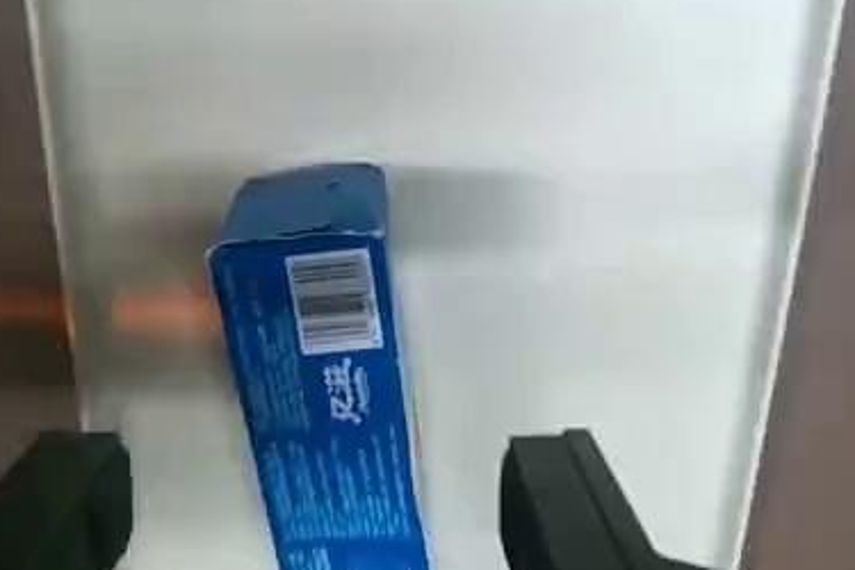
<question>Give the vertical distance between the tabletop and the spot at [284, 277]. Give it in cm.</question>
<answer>Its height is 6 centimetres.</answer>
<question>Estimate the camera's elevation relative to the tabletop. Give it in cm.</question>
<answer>The camera is at 30 centimetres.</answer>
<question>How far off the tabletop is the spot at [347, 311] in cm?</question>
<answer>It's 6 centimetres up.</answer>
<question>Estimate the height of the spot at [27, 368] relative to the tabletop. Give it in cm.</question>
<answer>Its height is 0 centimetres.</answer>
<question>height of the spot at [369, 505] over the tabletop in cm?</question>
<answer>Its height is 6 centimetres.</answer>
